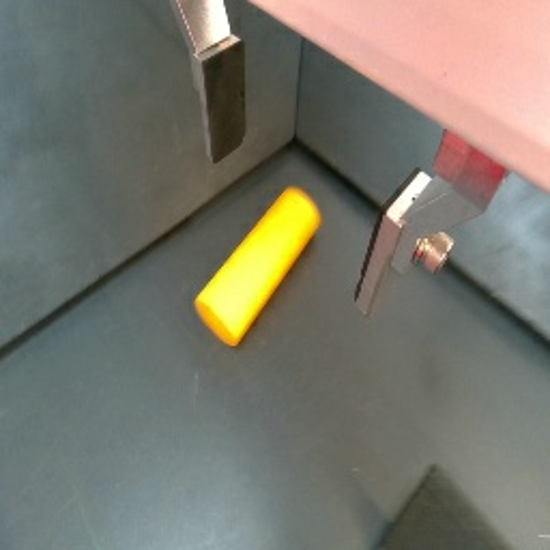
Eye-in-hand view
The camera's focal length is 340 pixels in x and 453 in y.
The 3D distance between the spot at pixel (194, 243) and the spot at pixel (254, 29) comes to 6 inches.
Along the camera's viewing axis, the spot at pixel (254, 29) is 11 inches out.
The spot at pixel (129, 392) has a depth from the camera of 8 inches.
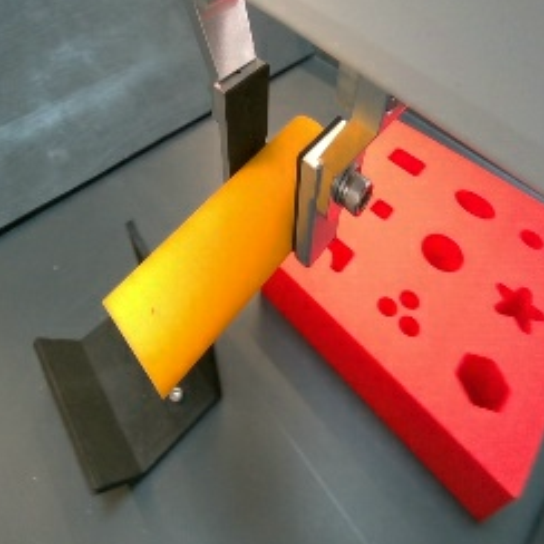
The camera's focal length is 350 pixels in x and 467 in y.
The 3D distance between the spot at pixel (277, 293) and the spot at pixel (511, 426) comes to 8 inches.
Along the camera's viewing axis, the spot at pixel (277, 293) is 13 inches out.
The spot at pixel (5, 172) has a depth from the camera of 15 inches.
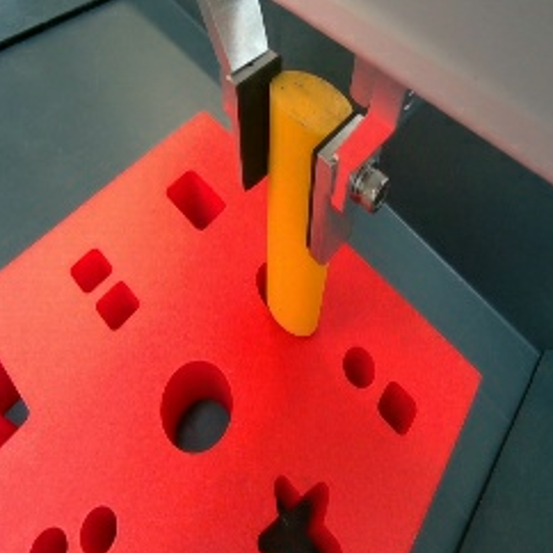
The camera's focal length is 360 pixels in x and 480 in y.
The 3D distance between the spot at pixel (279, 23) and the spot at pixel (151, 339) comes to 10 inches.
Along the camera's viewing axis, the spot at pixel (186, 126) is 10 inches out.
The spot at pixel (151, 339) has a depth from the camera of 8 inches.
